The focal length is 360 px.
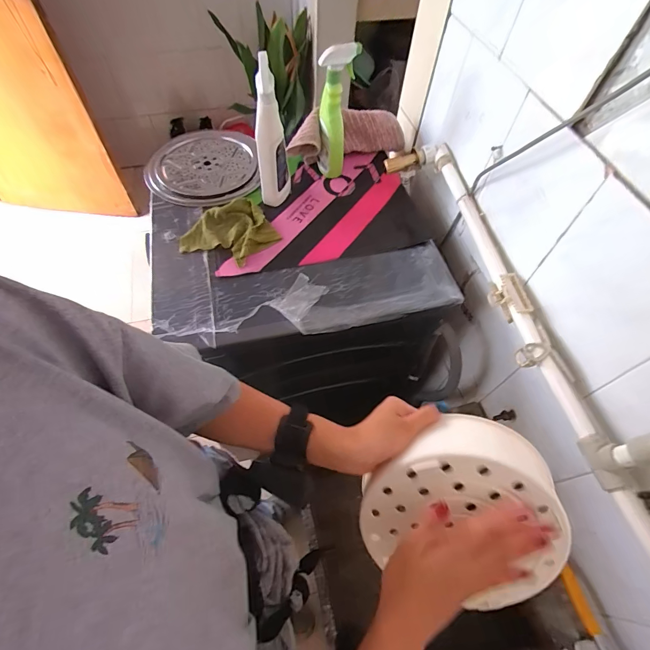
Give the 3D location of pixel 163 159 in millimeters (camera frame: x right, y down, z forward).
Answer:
(-355, -365, 801)

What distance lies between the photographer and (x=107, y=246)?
5.975ft

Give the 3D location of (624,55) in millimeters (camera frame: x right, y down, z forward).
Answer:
(337, -304, 410)

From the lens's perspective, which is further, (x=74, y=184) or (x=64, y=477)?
(x=74, y=184)

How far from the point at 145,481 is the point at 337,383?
65.8 cm

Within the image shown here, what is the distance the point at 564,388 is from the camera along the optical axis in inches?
20.10

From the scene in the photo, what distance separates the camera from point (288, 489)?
15.31 inches

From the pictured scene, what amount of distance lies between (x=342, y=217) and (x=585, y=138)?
422 millimetres

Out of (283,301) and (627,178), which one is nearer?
(627,178)

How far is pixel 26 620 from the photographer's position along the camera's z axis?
165mm

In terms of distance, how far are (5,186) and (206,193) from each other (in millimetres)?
1468

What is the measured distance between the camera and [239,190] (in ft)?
2.593

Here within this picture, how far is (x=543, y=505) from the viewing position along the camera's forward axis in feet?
1.158

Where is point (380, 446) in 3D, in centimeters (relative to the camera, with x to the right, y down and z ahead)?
(5.8, 12.7, 38.0)

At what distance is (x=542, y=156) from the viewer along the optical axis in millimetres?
528

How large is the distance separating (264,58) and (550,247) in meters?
0.543

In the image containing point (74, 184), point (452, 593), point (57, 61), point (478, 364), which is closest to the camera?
point (452, 593)

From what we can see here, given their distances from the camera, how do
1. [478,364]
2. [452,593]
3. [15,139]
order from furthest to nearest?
1. [15,139]
2. [478,364]
3. [452,593]

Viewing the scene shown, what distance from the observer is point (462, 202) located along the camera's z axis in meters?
0.700

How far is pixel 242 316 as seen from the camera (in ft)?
2.078

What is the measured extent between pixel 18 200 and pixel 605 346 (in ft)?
7.184

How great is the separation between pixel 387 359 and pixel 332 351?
0.205 meters

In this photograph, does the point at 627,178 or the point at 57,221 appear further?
the point at 57,221
